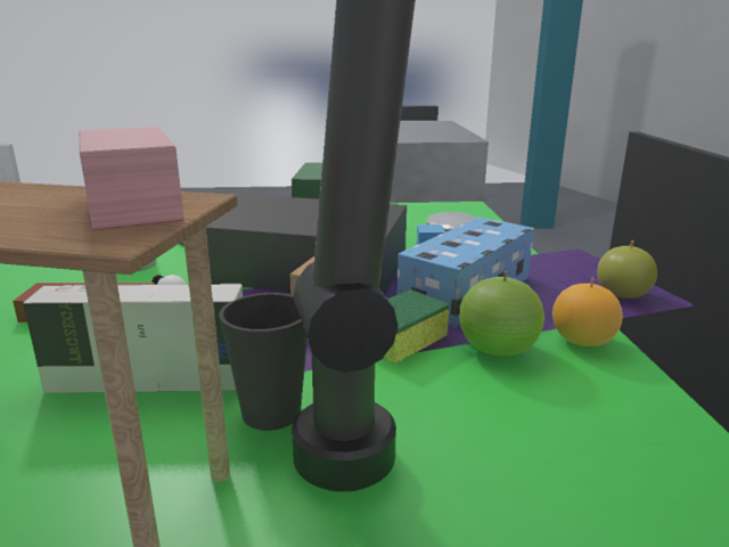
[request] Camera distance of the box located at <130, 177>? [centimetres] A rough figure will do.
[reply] 30
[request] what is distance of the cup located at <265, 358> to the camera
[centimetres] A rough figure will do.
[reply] 46
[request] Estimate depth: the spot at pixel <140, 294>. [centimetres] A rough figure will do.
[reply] 52
